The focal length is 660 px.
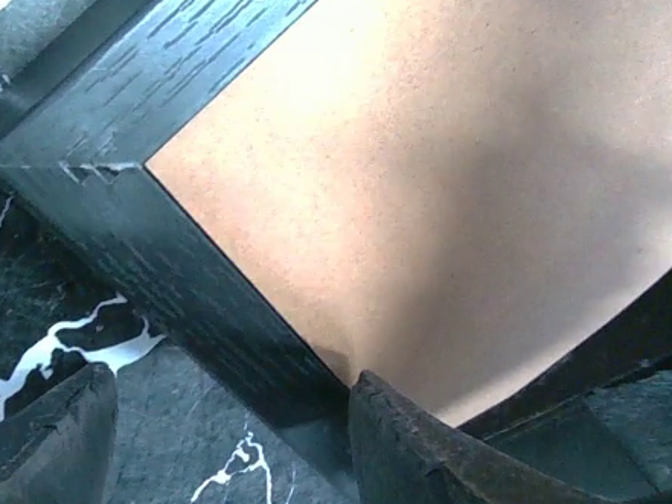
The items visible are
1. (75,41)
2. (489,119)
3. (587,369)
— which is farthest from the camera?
(489,119)

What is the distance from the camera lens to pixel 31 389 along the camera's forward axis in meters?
0.136

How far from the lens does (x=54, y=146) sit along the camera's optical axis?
0.109 m

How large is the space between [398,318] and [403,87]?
5.5cm

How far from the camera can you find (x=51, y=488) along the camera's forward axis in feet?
0.294

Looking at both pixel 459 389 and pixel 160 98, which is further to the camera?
pixel 459 389

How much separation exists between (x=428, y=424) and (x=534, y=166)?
8.3 cm

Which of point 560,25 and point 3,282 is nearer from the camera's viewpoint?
point 3,282

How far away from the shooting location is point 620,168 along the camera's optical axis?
185 mm

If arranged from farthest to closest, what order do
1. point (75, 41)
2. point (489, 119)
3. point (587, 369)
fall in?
point (489, 119) > point (587, 369) > point (75, 41)

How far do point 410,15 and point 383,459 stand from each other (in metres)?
0.085

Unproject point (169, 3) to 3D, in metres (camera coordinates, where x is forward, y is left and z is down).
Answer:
(0.110, 0.028, -0.041)

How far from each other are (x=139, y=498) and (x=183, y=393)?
0.108 feet

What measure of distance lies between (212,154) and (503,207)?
7.8 cm

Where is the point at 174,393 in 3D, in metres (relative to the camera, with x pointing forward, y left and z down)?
(0.156, 0.039, 0.035)

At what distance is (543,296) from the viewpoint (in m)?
0.188

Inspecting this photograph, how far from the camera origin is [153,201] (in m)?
0.121

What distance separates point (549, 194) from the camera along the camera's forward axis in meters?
0.175

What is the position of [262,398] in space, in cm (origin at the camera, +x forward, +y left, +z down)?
(15.0, 1.7, 3.4)

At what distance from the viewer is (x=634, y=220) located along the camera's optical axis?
195 mm

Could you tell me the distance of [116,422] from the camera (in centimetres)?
13.9

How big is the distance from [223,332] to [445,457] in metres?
0.061

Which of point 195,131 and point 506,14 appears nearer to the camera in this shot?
point 195,131
